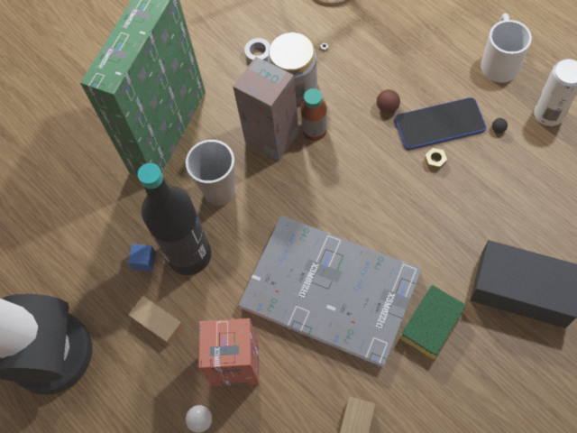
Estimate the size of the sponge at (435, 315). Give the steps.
Real size ≈ 10.0 cm
Opposite edges: (416, 348), (448, 294)
Size in the image = sqrt((448 - 416)^2 + (348 - 294)^2) = 63 px
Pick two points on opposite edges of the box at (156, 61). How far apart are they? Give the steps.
Real size ≈ 23.7 cm
Opposite edges: (112, 143), (183, 14)
Size in the image = sqrt((183 - 112)^2 + (143 - 14)^2) = 147 px
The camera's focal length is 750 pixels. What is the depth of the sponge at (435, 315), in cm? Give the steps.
Distance from the camera = focal length * real size / size in the image = 750 * 10.0 / 63 = 119.0 cm
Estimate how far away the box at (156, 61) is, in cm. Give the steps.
Distance from the camera = focal length * real size / size in the image = 750 * 23.7 / 147 = 120.9 cm
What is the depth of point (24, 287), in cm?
126.5
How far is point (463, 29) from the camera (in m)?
1.43
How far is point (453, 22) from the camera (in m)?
1.43
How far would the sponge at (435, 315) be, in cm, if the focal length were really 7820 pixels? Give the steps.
Distance from the camera = focal length * real size / size in the image = 7820 * 10.0 / 63 = 1241.3 cm
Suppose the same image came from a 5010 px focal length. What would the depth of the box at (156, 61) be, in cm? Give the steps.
Distance from the camera = focal length * real size / size in the image = 5010 * 23.7 / 147 = 807.7 cm
